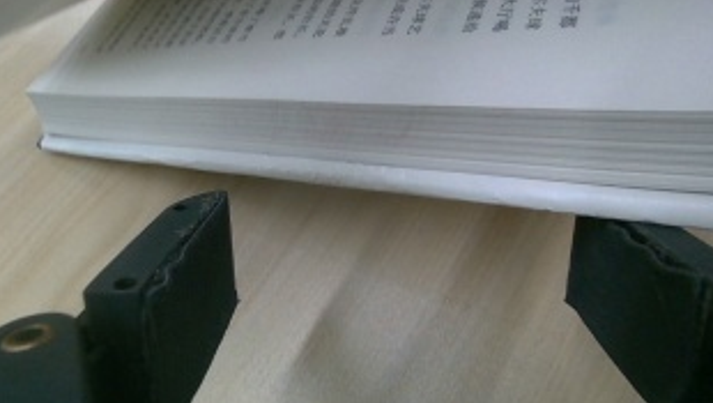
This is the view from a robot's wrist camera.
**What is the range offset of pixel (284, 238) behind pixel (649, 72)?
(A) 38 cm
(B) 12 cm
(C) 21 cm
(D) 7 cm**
(D)

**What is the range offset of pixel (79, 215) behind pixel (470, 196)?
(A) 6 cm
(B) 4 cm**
(A)

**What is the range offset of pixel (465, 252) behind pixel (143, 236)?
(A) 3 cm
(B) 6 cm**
(B)

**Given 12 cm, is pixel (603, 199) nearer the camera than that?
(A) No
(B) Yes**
(B)

